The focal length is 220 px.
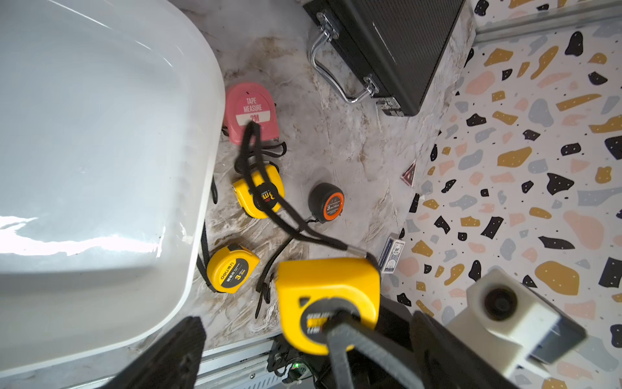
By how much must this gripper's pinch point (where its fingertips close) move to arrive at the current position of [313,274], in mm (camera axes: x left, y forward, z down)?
(-3, 26, -13)

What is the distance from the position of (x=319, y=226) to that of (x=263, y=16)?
28.3 cm

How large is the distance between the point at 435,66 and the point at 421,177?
0.293 m

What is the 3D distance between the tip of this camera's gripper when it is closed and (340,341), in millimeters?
35

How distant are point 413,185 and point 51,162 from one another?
62.2cm

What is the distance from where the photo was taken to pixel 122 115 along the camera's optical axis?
0.186 m

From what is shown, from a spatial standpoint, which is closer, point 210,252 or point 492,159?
point 210,252

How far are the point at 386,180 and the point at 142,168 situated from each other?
0.427 meters

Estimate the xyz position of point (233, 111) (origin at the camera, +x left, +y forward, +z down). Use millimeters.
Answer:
(76, 222, -87)

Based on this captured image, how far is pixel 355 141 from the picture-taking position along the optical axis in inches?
14.94

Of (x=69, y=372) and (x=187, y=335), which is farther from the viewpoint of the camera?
(x=69, y=372)

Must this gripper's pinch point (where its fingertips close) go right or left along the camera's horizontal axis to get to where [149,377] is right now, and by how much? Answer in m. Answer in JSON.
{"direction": "left", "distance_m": 0.046}

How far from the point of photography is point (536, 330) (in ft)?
0.388

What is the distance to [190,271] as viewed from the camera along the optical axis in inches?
7.74

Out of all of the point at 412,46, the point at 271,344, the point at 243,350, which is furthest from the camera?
the point at 271,344

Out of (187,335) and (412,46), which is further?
(412,46)

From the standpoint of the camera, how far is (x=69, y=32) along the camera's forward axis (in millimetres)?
156

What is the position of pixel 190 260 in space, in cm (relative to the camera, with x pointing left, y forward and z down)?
(10.4, 19.4, 4.8)

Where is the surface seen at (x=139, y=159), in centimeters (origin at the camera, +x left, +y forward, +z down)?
(15.5, 20.1, -3.7)

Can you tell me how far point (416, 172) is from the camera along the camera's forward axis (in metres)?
0.557

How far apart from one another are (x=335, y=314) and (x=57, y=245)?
0.236m

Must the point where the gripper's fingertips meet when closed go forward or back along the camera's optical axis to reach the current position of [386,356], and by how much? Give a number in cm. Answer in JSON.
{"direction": "forward", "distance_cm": 2.4}

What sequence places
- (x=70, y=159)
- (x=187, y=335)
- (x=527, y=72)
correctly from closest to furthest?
(x=187, y=335), (x=70, y=159), (x=527, y=72)

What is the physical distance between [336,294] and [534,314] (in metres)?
0.110

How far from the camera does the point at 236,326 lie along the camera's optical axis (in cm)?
33.8

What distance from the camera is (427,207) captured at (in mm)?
634

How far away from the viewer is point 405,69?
0.995 ft
